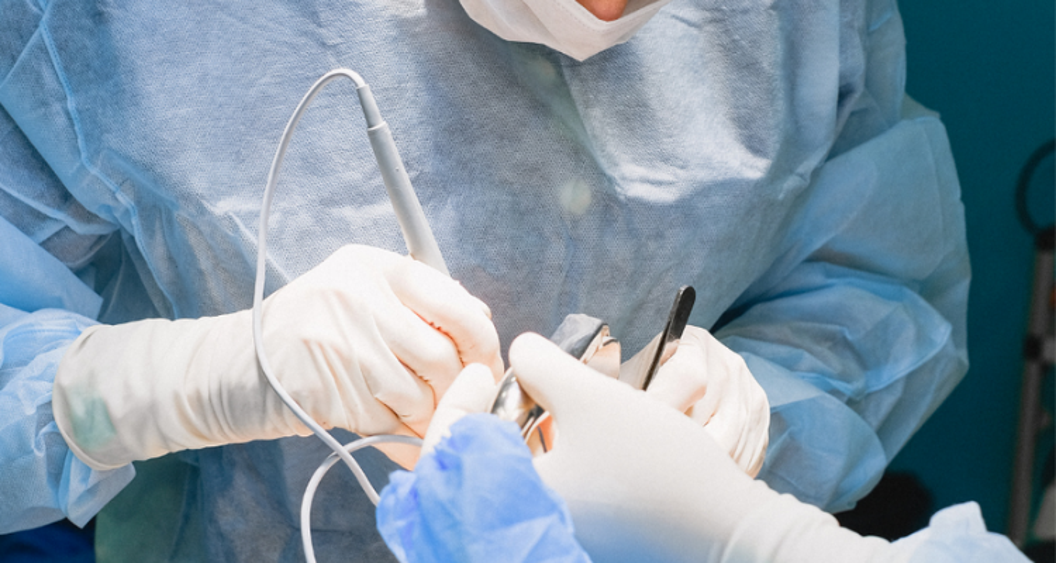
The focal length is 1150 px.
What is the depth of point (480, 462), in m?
0.53
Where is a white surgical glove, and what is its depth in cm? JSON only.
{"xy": [314, 351], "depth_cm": 64.6}
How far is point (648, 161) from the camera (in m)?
0.77
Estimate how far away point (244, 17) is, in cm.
70.1
